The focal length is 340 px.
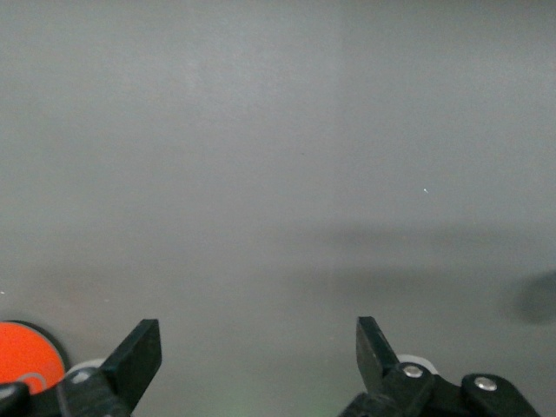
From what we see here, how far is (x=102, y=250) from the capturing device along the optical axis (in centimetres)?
55.3

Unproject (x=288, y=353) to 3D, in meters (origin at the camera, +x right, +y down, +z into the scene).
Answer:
(0.014, 0.240, 0.572)

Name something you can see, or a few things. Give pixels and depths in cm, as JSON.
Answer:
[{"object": "orange-red cylinder", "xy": [26, 352], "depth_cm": 56.7}]

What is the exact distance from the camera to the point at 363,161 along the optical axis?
49.8cm

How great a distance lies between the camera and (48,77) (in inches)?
19.64

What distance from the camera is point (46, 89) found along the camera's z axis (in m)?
0.502

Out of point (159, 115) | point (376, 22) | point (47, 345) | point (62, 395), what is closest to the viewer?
point (62, 395)

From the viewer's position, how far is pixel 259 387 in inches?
23.27

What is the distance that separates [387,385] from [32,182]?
61.9 centimetres

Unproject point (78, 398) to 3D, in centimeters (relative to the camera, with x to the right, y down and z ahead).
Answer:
(-5.7, 5.3, 9.4)

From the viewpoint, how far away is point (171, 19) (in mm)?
472

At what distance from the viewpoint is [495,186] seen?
0.495 meters

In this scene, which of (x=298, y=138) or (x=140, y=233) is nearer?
(x=298, y=138)

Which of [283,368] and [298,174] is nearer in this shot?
[298,174]

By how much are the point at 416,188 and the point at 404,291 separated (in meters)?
0.165

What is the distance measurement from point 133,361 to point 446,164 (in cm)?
49.1

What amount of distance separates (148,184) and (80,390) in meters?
0.462

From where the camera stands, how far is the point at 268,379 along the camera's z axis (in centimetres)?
58.6
